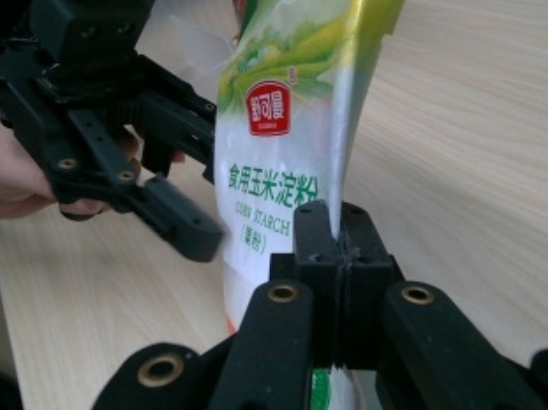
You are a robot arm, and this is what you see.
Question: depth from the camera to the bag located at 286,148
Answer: about 12.4 cm

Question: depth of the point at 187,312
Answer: about 25.1 cm

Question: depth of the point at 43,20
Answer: about 17.2 cm

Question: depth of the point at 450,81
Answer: about 33.3 cm

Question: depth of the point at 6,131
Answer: about 22.2 cm

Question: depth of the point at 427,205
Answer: about 25.5 cm

